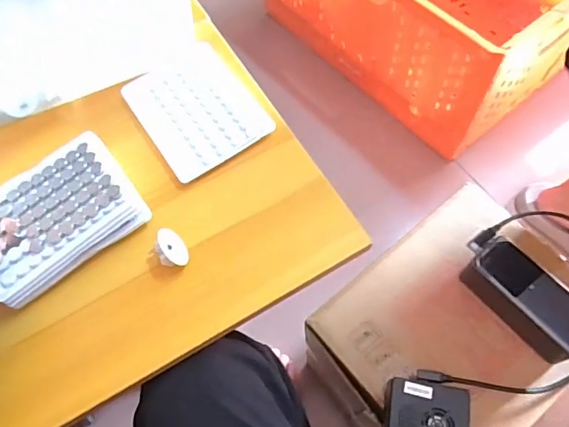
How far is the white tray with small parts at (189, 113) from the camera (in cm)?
46.2
